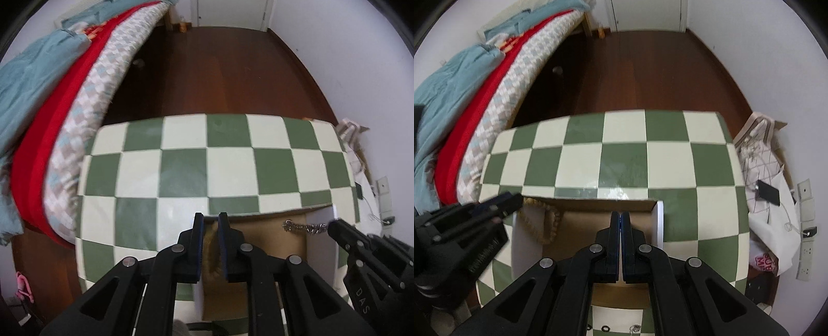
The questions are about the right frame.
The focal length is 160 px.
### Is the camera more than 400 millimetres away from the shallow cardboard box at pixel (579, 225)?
Nope.

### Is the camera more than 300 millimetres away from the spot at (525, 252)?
Nope.

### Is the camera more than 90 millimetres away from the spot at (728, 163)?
Yep.

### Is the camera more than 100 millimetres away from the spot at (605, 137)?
Yep.

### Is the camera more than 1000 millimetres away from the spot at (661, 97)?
Nope.

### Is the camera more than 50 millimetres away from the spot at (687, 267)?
Yep.

